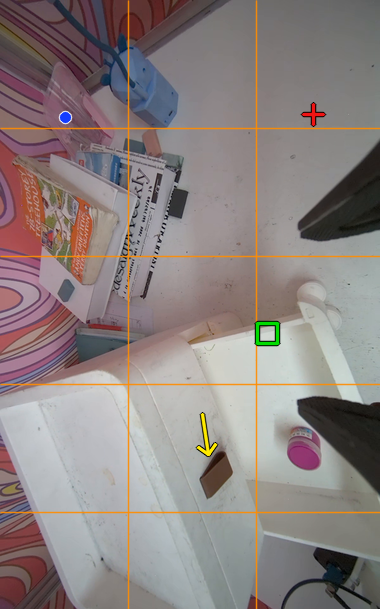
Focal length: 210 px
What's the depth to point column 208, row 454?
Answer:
around 0.216 m
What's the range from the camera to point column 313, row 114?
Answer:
around 0.272 m
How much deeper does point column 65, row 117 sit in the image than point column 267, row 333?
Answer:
around 0.185 m
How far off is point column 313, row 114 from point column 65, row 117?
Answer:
around 0.470 m
